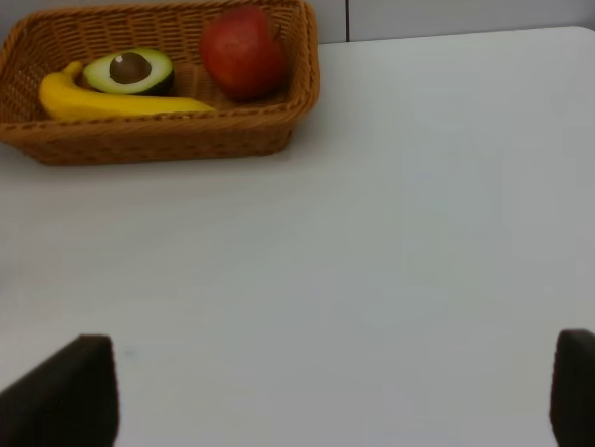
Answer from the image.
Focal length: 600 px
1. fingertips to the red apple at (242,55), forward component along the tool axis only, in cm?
44.4 cm
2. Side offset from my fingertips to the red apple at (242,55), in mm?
left by 69 mm
